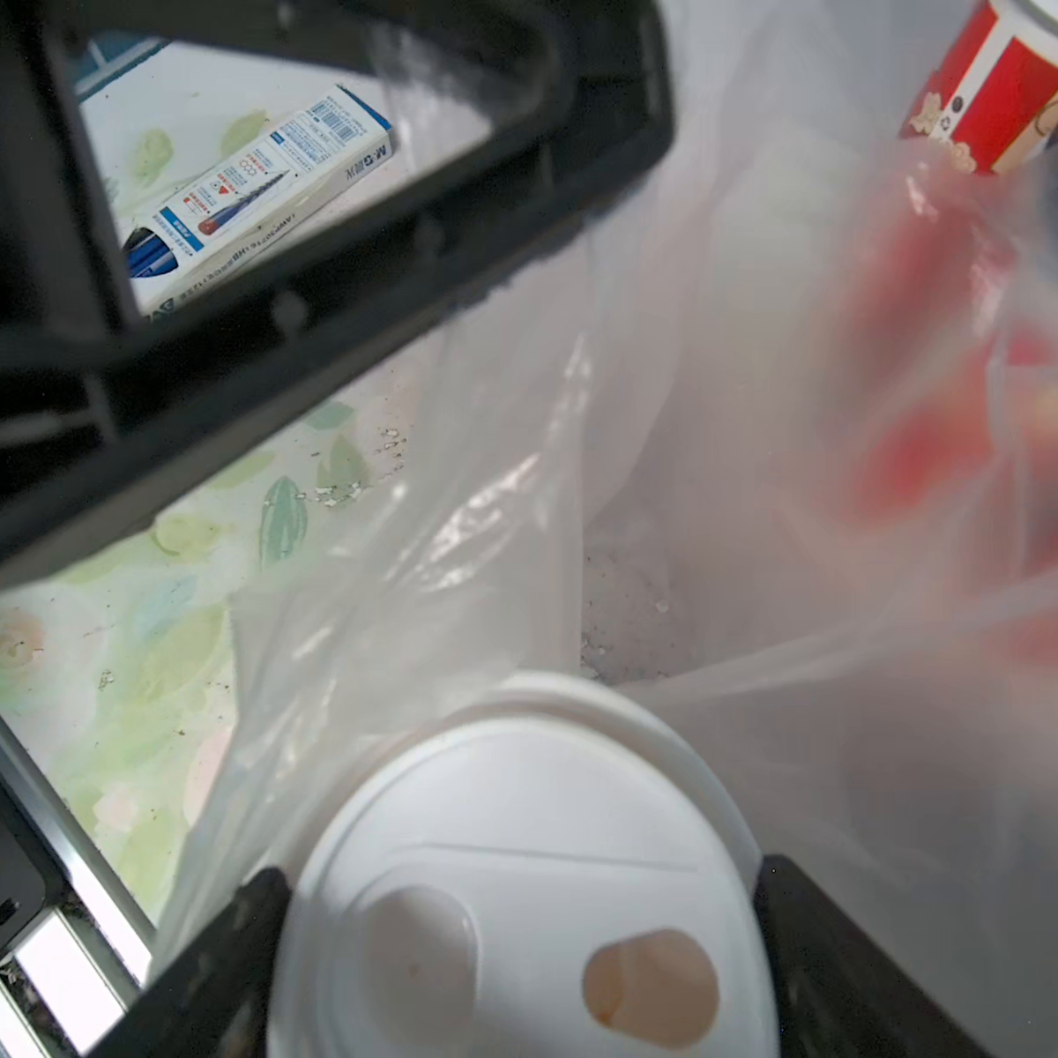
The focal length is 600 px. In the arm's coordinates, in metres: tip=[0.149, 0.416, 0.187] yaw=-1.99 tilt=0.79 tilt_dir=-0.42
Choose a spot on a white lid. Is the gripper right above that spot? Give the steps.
White lid: pixel (520, 850)
Spot straight below the gripper: (511, 888)
Offset right in the image ≈ 0.001 m
Offset up in the image ≈ 0.007 m
Image right, in the arm's axes = (cos(yaw), sin(yaw)) = (cos(-1.99), sin(-1.99)) = (-0.407, -0.913)
Image up, in the arm's axes = (-sin(yaw), cos(yaw)) = (0.913, -0.407)
Move = offset right × image right + offset up × image up = 0.001 × (-0.407, -0.913) + 0.007 × (0.913, -0.407) = (0.006, -0.004) m
Target = tip + move = (0.149, 0.416) + (0.006, -0.004) = (0.155, 0.412) m
Distance to move = √(0.006² + (-0.004)²) = 0.007 m
Lined up (within 0.02 m)? 0.007 < 0.02, so yes
